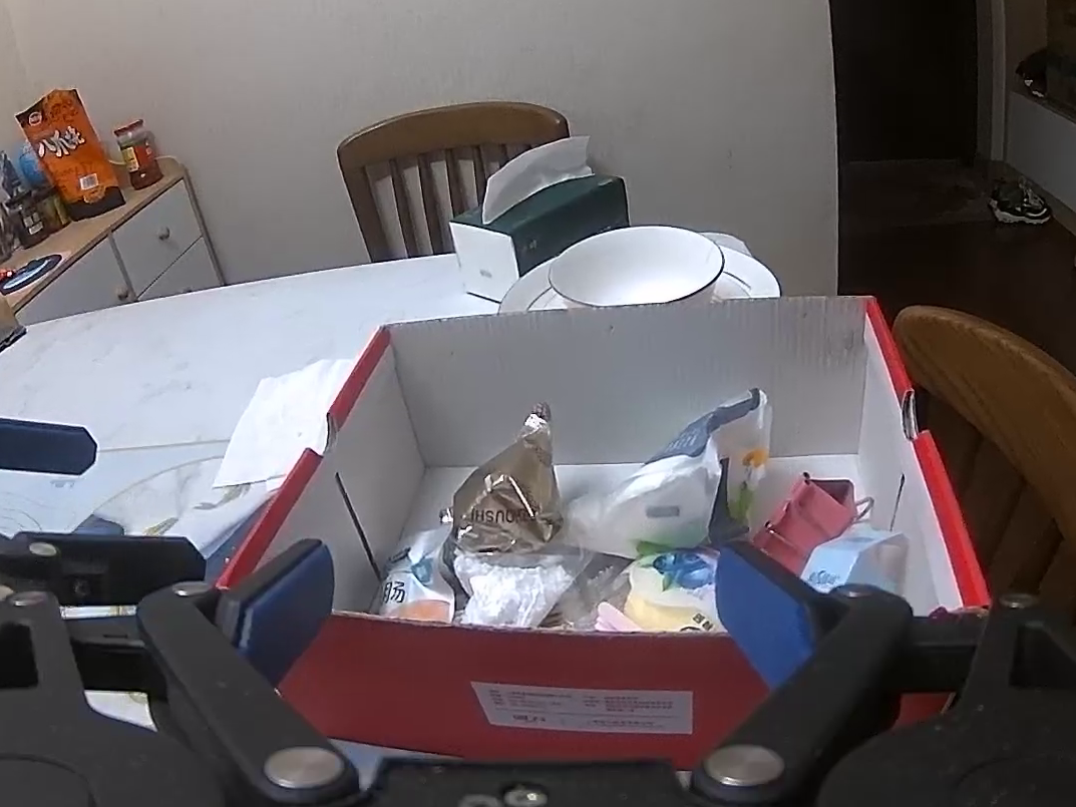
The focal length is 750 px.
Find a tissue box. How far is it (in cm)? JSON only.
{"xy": [569, 211], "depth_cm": 65.1}
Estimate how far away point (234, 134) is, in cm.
138.2
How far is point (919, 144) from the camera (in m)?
2.733
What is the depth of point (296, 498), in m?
0.326
